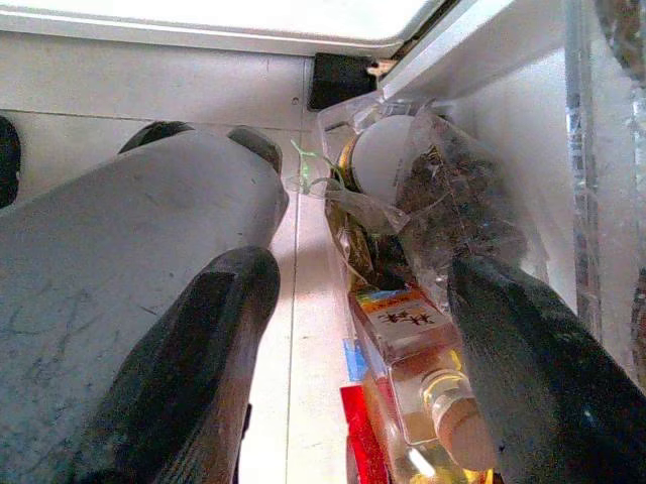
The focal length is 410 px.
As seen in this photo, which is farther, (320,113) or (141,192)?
(320,113)

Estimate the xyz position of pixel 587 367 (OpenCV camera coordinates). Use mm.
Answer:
(40, 20, 62)

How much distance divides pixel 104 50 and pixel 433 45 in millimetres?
404

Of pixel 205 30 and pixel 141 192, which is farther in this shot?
pixel 205 30

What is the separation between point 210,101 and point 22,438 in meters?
0.51

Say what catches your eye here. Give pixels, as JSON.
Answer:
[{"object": "door bins", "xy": [424, 203]}]

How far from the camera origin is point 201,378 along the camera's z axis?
0.06 metres

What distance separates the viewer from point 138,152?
0.14 m

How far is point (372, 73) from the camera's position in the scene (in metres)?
0.49

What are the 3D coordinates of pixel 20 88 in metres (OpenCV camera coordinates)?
(-0.366, -0.181, 0.494)

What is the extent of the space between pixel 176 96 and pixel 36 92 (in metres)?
0.16

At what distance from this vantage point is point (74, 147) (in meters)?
0.51

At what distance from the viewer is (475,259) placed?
96 millimetres

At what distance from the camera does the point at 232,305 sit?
0.236 ft

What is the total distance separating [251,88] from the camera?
0.53 meters

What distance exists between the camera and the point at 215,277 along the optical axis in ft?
0.26

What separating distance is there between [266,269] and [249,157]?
0.12 metres

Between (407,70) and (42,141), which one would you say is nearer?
(407,70)
